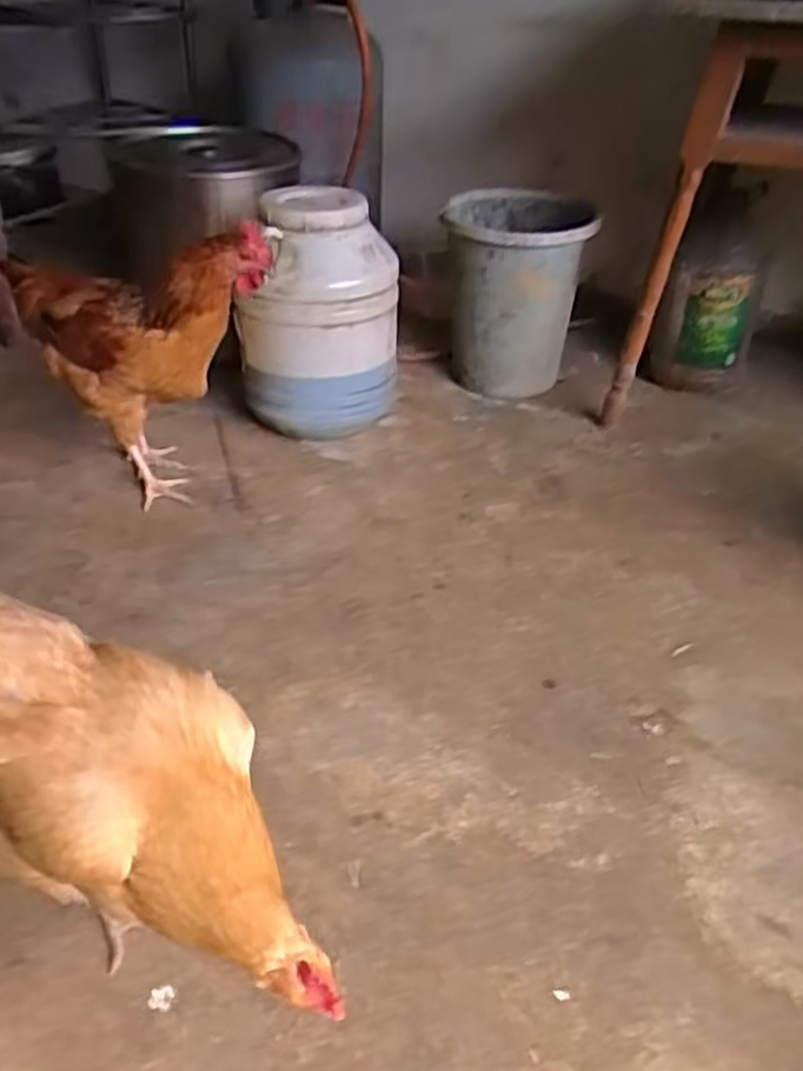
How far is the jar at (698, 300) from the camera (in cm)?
149.0
